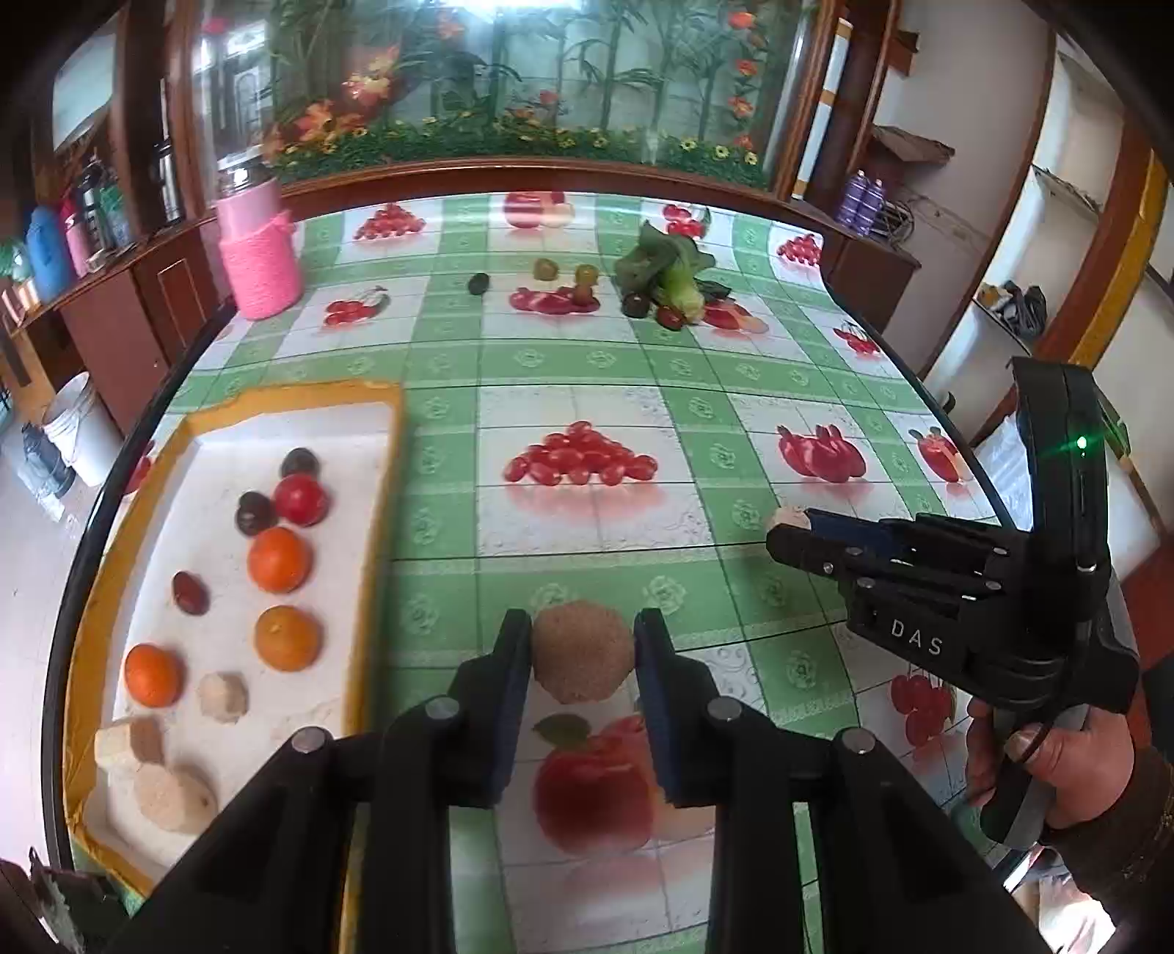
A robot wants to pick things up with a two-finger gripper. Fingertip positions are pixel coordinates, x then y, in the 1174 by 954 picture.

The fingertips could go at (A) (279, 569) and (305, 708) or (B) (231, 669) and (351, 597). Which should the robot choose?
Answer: B

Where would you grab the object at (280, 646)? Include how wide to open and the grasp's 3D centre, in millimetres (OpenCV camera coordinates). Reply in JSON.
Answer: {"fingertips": [[266, 689], [324, 605]], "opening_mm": 54, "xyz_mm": [-138, 68, 178]}

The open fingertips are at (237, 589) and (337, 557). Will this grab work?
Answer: Yes

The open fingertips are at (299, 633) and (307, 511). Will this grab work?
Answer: No

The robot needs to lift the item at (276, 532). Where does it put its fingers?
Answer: [[255, 602], [316, 539]]

